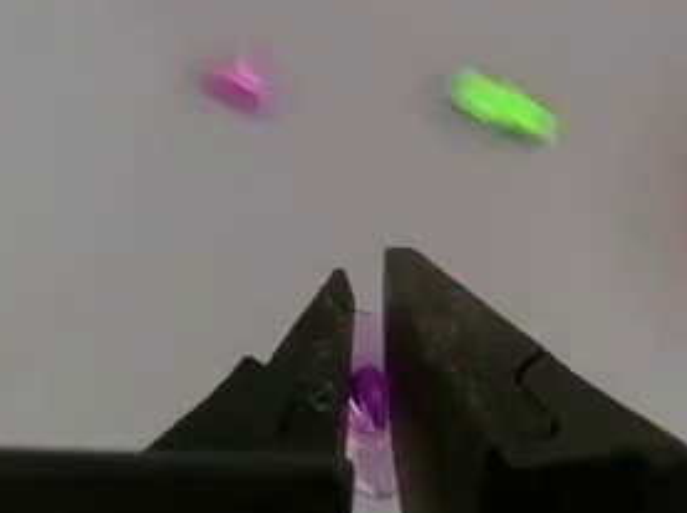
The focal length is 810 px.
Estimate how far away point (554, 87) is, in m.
0.289
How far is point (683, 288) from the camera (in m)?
0.288
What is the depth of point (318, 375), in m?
0.070
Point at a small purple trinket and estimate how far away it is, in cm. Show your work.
Position in the image: (234, 80)
Edge pixels: (204, 85), (266, 85)
Apparent size = 266 − 204 = 62 px
True size ≈ 2.1 cm
Depth = focal length × true size / apparent size = 810 × 2.1 / 62 = 27.4 cm
